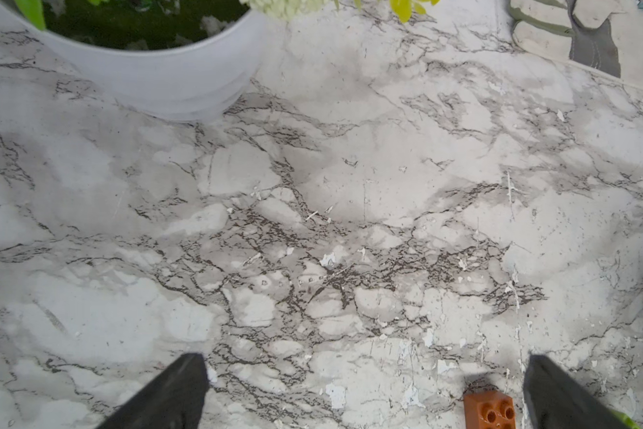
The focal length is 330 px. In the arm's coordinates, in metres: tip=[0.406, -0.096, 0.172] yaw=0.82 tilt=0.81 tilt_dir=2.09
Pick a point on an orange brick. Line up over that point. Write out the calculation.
Orange brick: pixel (489, 414)
Where the gripper would land: (295, 321)
Offset right in the picture ≈ 0.146 m
Offset up in the picture ≈ -0.064 m
Picture right, in the arm's axes = (cos(yaw), sin(yaw)) = (cos(0.82), sin(0.82)) = (0.682, 0.731)
Picture up, in the arm's axes = (-sin(yaw), cos(yaw)) = (-0.731, 0.682)
Move = offset right × picture right + offset up × picture up = 0.146 × (0.682, 0.731) + (-0.064) × (-0.731, 0.682) = (0.146, 0.063) m
Goal = tip + move = (0.406, -0.096) + (0.146, 0.063) = (0.552, -0.033) m
Length of the move = √(0.146² + 0.063²) = 0.159 m
Lined up before the move (within 0.02 m)? 0.159 ≥ 0.02, so no
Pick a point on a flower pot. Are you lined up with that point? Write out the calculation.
Flower pot: pixel (185, 83)
Where the gripper would land: (295, 321)
Offset right in the picture ≈ -0.073 m
Offset up in the picture ≈ 0.116 m
Picture right, in the arm's axes = (cos(yaw), sin(yaw)) = (cos(0.82), sin(0.82)) = (0.682, 0.731)
Picture up, in the arm's axes = (-sin(yaw), cos(yaw)) = (-0.731, 0.682)
Move = offset right × picture right + offset up × picture up = -0.073 × (0.682, 0.731) + 0.116 × (-0.731, 0.682) = (-0.135, 0.026) m
Goal = tip + move = (0.406, -0.096) + (-0.135, 0.026) = (0.271, -0.070) m
Length of the move = √((-0.135)² + 0.026²) = 0.137 m
Lined up (within 0.02 m)? 0.137 ≥ 0.02, so no
